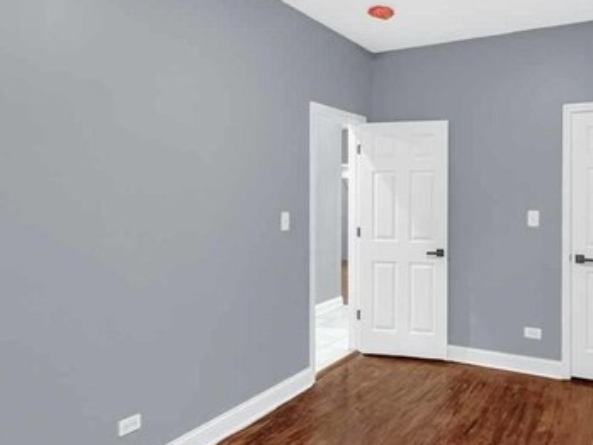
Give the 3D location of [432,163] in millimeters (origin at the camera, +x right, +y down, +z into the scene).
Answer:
(1164, -497, 4397)

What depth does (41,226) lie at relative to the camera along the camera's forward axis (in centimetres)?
227

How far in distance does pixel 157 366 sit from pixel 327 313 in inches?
148

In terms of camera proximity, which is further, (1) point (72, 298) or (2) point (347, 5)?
(2) point (347, 5)

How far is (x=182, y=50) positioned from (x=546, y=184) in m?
2.79

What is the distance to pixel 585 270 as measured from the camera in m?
3.78

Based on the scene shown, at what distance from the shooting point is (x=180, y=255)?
2.90 meters

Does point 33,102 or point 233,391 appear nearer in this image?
point 33,102

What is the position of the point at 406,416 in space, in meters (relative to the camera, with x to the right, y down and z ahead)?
(0.72, 1.25, 3.36)

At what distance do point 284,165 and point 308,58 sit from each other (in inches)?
33.5

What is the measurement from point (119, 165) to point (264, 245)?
118 centimetres

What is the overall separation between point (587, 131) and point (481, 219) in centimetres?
104

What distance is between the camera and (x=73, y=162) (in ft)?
7.80

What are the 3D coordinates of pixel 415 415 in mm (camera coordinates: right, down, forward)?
(779, 1249, 3372)

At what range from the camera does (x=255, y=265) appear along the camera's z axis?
135 inches

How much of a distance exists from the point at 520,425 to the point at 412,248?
174 cm

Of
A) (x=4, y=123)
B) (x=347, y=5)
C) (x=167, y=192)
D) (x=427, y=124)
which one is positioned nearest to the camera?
(x=4, y=123)

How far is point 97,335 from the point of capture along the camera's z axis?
2.50 meters

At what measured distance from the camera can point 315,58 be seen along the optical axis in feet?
12.9

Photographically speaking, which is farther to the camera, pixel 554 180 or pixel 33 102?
pixel 554 180

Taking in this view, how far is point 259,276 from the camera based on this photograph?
346cm

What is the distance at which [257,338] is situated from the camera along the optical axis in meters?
3.45

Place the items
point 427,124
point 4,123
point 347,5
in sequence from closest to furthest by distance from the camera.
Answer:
1. point 4,123
2. point 347,5
3. point 427,124
